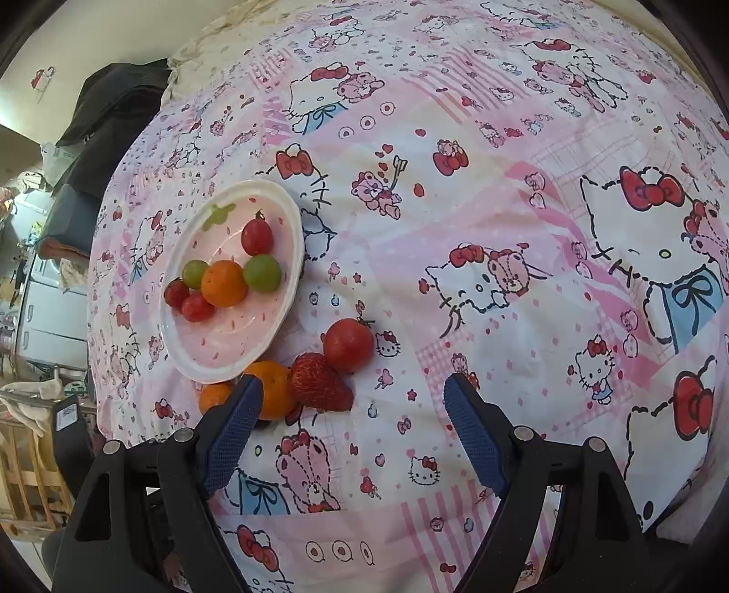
### Swinging the camera to the right, is the orange at <223, 287> lost from view later or earlier than the middle of the current shot?
earlier

### Of the two upright gridlines in a rule-of-thirds overlay, which one, left or right, is more distant from the plate at <213, 351>?
right

### Should someone behind the camera, looking the same way, grab the plate at <213, 351> with their right or left hand to avoid reaching across their body?
left

